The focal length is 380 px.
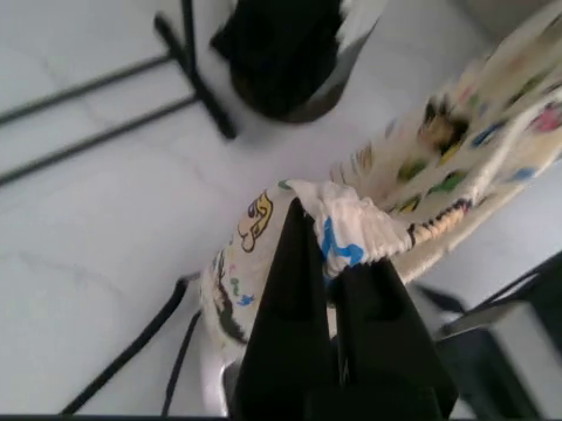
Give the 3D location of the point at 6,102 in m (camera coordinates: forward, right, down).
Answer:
(0.897, -0.639, -0.253)

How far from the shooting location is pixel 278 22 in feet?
1.69

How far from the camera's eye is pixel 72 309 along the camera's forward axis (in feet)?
2.51

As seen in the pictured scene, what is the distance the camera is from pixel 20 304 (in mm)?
753

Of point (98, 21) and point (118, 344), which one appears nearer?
point (118, 344)

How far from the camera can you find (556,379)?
375mm

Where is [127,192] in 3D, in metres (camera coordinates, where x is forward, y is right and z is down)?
(0.870, -0.347, -0.041)

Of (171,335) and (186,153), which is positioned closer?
(171,335)

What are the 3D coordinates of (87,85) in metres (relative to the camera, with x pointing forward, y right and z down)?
(0.934, -0.470, -0.304)

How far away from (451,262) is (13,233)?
3.273 feet

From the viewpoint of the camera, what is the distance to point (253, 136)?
974 mm

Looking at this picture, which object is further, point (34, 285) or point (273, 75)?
point (34, 285)

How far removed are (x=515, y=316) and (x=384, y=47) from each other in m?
0.98

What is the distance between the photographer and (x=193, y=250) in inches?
33.47

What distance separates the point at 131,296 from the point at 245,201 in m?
0.32

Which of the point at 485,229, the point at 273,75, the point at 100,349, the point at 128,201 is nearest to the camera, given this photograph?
the point at 273,75

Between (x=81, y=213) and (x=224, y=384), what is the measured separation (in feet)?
1.71

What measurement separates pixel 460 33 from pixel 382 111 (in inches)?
17.94

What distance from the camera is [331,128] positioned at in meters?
1.02

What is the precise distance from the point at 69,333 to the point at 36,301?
95 mm

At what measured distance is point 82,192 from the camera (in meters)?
0.85

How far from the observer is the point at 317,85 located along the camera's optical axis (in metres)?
0.61

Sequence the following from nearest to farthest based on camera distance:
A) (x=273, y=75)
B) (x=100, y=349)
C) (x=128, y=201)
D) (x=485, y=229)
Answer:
(x=273, y=75) < (x=100, y=349) < (x=128, y=201) < (x=485, y=229)
